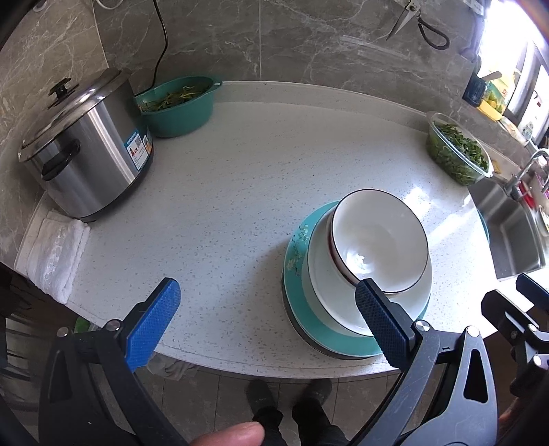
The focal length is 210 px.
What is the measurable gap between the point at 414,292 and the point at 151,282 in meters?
0.318

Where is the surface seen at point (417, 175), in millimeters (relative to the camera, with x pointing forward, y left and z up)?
(355, -311, 103)

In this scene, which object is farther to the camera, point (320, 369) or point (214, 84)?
point (214, 84)

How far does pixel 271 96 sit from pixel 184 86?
0.222 metres

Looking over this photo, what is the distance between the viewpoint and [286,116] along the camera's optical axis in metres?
0.433

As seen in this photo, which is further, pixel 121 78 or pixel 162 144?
pixel 162 144

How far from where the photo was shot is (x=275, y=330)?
0.219m

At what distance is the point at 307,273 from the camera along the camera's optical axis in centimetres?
19.8

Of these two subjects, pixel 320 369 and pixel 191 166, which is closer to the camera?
pixel 320 369

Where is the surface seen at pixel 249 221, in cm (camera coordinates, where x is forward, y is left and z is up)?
(29.2, 2.8, 0.4)

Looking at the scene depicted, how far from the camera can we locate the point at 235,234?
0.281 m

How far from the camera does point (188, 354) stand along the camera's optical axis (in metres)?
0.198

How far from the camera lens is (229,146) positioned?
1.235ft

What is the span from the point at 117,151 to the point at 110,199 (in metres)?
0.080

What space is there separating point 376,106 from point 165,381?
1489mm

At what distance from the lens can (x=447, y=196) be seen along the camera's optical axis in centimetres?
33.0

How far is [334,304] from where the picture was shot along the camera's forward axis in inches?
6.89
